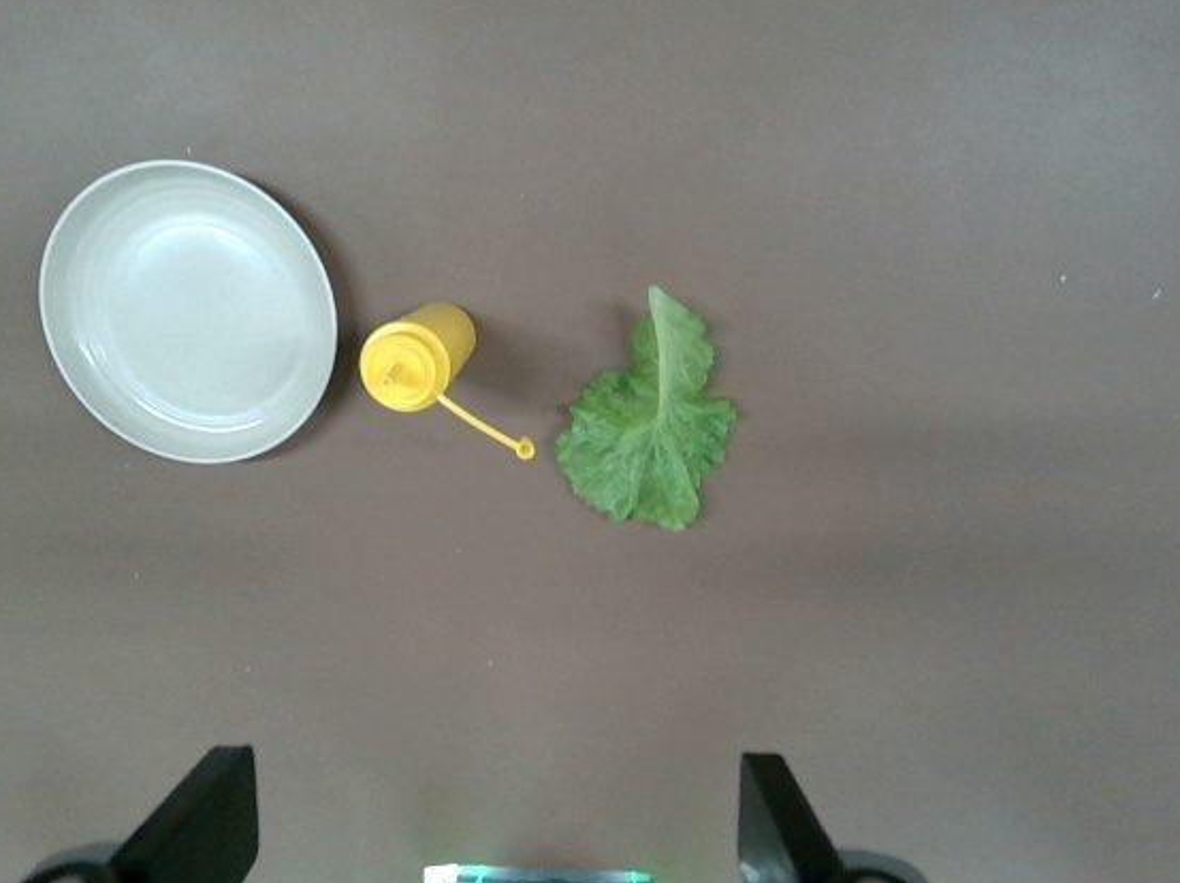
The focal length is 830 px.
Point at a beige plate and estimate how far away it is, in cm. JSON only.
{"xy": [186, 310], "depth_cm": 56.2}
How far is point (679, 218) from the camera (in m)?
0.542
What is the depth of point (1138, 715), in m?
0.641
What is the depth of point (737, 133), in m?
0.525
